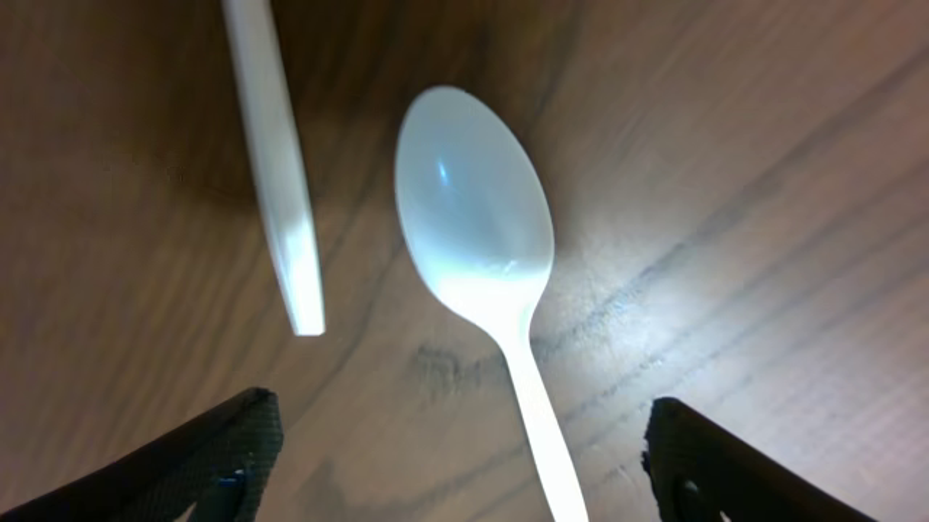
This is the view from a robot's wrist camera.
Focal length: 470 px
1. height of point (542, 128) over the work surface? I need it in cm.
~0.0 centimeters
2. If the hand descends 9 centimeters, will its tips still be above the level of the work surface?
No
